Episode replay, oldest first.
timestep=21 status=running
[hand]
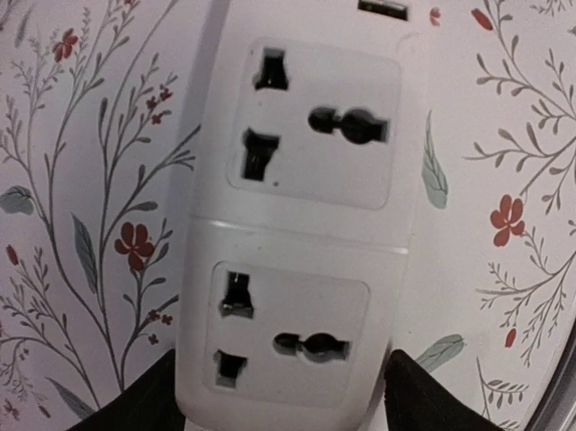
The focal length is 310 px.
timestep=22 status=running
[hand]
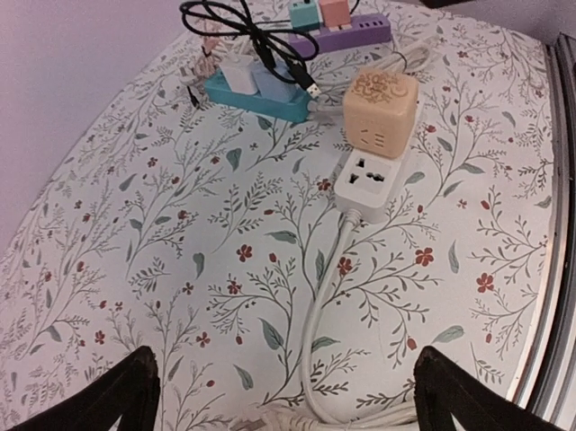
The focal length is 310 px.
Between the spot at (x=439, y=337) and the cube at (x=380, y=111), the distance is 19 cm.
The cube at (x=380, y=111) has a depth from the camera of 23 cm.
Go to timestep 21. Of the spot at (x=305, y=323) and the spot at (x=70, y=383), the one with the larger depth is the spot at (x=70, y=383).
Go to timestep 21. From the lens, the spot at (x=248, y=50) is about 6 cm away.
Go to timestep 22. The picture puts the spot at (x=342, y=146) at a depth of 33 cm.
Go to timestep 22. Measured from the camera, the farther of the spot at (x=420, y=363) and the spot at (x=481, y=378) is the spot at (x=481, y=378).
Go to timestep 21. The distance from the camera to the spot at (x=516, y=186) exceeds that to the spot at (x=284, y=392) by 3 cm.
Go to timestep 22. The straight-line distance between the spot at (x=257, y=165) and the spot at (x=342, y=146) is 10 cm.
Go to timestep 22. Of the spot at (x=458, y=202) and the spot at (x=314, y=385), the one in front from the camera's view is the spot at (x=314, y=385).
